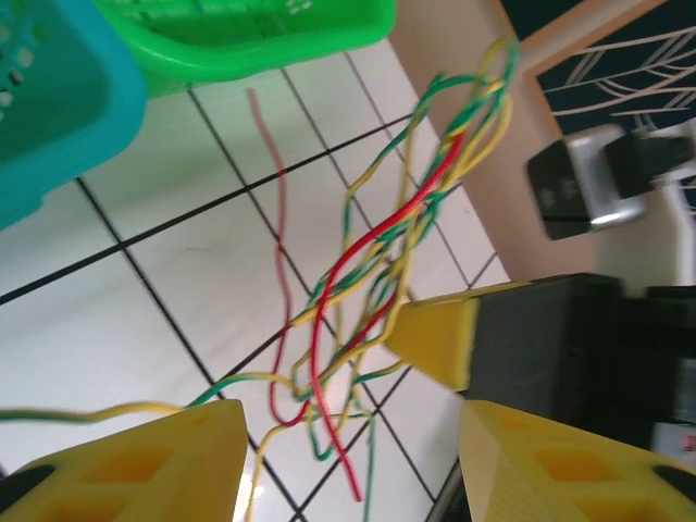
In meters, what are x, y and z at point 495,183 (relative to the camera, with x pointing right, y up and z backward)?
(0.197, 0.106, -0.566)

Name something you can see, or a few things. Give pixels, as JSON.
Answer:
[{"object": "tangled cables", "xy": [402, 228]}]

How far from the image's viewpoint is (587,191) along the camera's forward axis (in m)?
0.170

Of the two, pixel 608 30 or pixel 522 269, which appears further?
pixel 522 269

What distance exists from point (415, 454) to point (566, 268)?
0.343m

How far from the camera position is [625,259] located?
0.173 meters

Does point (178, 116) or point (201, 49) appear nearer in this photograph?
point (201, 49)

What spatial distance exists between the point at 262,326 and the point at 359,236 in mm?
131

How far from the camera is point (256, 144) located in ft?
1.087

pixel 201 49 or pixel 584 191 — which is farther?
pixel 201 49

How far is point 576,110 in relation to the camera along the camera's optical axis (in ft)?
1.575

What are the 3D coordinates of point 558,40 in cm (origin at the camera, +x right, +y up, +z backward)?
(23.0, 24.1, -46.2)

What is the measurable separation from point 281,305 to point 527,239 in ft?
1.308

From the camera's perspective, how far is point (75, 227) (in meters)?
0.232

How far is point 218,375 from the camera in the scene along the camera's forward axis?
265 mm

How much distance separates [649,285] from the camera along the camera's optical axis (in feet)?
0.537

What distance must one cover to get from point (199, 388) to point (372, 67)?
37.7 cm

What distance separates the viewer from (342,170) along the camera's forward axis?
15.37 inches
